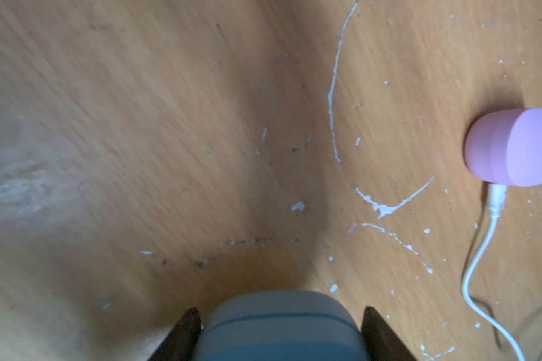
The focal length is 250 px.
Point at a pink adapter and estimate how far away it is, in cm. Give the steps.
Location: (514, 139)
Edges: (514, 109), (514, 185)
Size in pixels = 185 − 109 = 76 px
Physical size ≈ 3.8 cm
Depth = focal length × physical size ÷ size in pixels = 250 × 3.8 ÷ 76 = 12.5 cm
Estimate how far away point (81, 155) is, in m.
0.077
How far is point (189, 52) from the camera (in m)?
0.087
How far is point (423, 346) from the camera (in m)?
0.161
